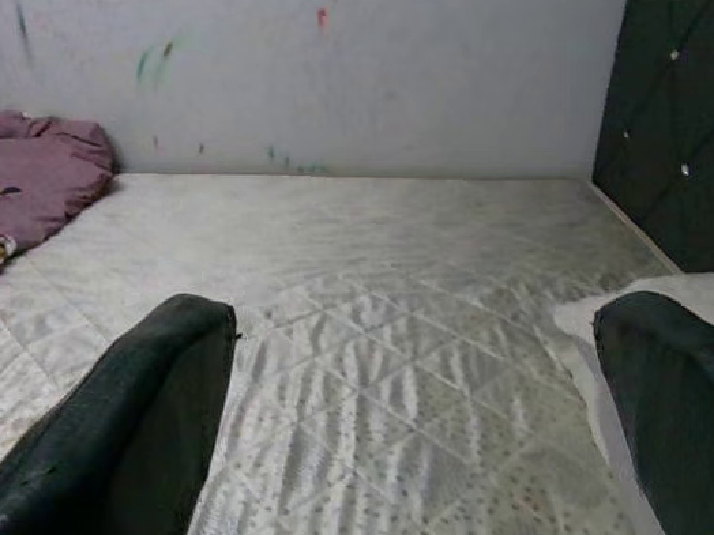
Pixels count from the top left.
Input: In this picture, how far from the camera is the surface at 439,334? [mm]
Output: 791mm
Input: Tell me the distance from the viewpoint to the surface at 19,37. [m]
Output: 1.340m
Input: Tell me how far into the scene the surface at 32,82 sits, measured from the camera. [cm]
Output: 138.4cm
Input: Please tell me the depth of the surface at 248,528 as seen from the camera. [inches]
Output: 20.3in
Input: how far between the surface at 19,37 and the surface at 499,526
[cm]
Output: 146.9cm
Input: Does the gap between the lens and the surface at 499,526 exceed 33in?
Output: No
